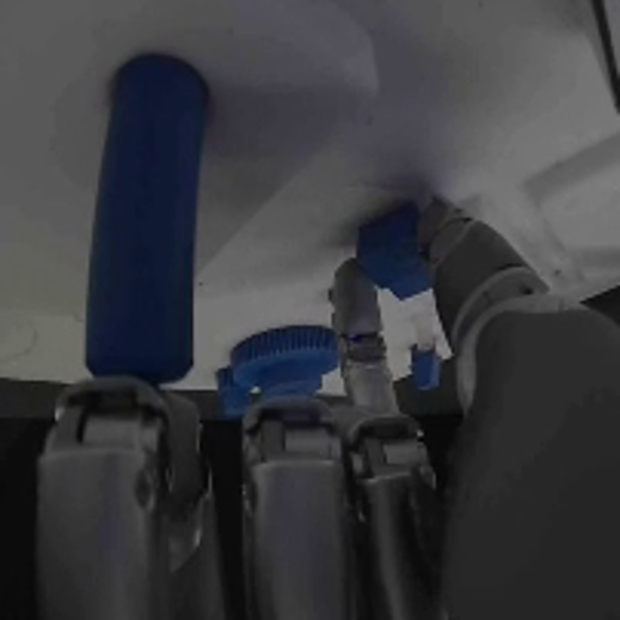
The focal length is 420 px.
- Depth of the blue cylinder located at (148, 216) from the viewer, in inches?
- I'd say 2.2 inches.
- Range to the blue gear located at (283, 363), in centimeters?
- 21.2 centimeters.
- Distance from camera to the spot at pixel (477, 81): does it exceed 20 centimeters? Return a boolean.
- false
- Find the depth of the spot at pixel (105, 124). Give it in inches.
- It's 2.8 inches away.
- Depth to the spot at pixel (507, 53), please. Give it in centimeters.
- 8.0 centimeters.
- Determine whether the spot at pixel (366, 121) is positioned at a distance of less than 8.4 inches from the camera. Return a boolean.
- true
